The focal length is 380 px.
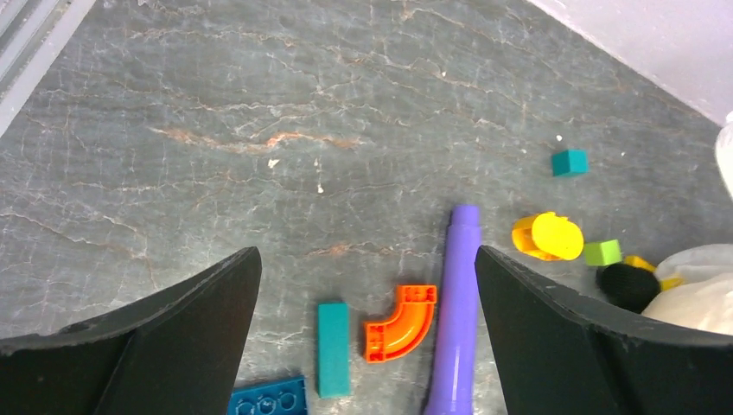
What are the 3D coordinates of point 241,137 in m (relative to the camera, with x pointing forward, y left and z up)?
(0.324, 0.114, 0.062)

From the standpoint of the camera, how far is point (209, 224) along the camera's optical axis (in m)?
0.31

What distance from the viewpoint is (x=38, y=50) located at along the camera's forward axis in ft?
0.95

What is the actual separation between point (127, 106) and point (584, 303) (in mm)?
344

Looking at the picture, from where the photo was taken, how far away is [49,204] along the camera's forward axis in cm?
27.5

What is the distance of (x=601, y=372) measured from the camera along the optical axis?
69mm

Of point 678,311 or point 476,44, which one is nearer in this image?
point 678,311

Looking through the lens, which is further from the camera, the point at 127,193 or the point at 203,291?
the point at 127,193

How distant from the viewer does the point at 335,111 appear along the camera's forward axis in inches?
13.95

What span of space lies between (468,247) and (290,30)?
26.3 cm

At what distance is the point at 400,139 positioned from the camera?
0.37m

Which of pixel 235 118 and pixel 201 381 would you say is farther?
pixel 235 118

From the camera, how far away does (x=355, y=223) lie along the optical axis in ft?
1.13

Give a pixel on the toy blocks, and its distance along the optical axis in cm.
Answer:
(333, 346), 31.0 cm

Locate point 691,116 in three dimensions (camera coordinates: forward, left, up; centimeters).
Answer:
(50.9, -43.7, 12.8)

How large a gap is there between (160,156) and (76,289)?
4.53 inches

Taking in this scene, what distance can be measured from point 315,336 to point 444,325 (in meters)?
0.11

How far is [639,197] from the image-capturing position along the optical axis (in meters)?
0.46
